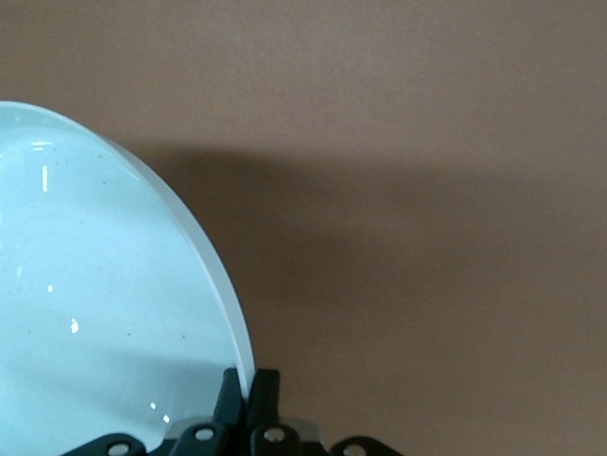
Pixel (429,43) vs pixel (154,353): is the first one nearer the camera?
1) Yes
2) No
2)
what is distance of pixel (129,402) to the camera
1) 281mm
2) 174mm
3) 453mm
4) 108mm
2)
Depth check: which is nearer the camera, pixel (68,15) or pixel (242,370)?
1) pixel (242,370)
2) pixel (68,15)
1)
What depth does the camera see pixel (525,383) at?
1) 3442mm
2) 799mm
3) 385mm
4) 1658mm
3)
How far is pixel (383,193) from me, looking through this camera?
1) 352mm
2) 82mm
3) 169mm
1)
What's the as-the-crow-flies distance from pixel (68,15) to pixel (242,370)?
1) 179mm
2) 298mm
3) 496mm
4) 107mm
2)
